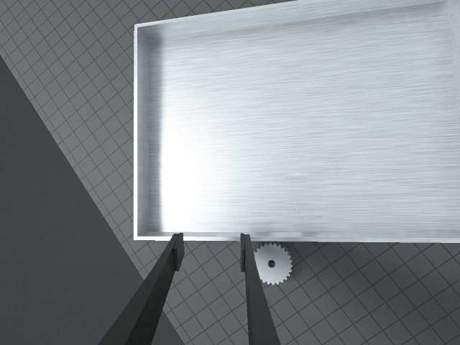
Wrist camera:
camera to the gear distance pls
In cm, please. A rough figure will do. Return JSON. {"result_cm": 18}
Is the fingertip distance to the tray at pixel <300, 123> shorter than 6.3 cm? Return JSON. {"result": false}
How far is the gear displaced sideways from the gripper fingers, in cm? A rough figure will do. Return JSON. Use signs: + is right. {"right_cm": 4}
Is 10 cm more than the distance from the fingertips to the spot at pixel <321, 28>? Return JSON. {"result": false}
